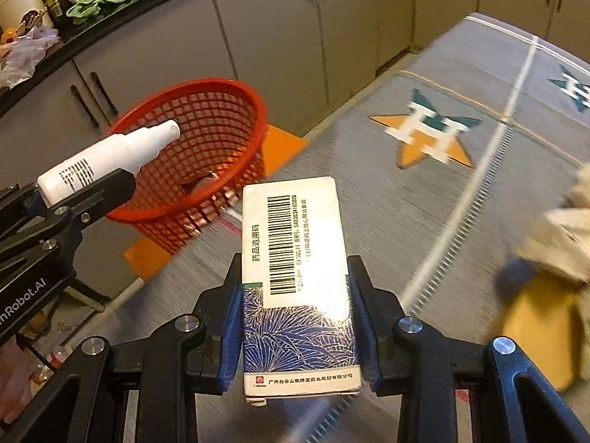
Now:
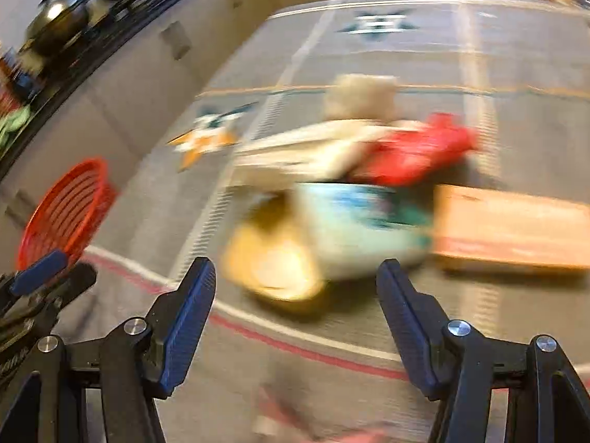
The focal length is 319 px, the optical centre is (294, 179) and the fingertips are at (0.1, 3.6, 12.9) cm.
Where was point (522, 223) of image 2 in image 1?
out of view
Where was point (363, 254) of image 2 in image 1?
out of view
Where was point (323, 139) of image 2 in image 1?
out of view
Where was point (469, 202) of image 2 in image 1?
out of view
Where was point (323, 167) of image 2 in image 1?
out of view
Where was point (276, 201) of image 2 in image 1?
[553, 283]
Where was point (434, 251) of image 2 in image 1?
out of view
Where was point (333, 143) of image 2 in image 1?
out of view
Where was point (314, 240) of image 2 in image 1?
out of view
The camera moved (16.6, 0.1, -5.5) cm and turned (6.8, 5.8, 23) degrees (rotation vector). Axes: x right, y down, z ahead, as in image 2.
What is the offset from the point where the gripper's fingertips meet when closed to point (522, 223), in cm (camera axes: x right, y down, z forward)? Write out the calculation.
Match in image 1: out of view, so can't triangulate
Depth by eye ≈ 14.4 cm
Right of the camera ≈ 12.8 cm
Down from the camera ≈ 2.4 cm
Offset = (right, down, depth) − fingertips = (12.8, 2.4, 14.4) − (0.1, 3.6, 12.9) = (12.7, -1.2, 1.5) cm
Would the fingertips close on that exact spot? no
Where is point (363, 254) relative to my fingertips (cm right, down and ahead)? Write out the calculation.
Match in image 1: out of view, so can't triangulate
Depth by eye ≈ 15.4 cm
Right of the camera = (x − centre x) × depth ÷ focal length = (363 − 294) × 15.4 ÷ 319 = 3.3 cm
Down from the camera = (y − centre y) × depth ÷ focal length = (254 − 179) × 15.4 ÷ 319 = 3.6 cm
Offset = (right, down, depth) − fingertips = (3.3, 3.6, 15.4) − (0.1, 3.6, 12.9) = (3.2, 0.0, 2.5) cm
Would the fingertips close on that exact spot? no
